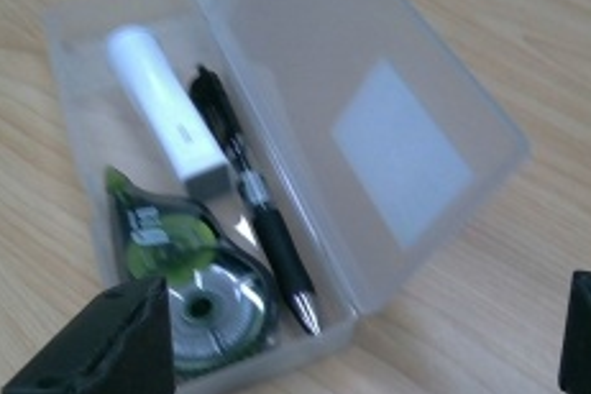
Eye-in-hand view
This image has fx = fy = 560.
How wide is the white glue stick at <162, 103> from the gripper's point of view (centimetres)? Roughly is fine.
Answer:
2 cm.
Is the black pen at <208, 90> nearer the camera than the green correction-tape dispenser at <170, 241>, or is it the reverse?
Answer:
The green correction-tape dispenser.
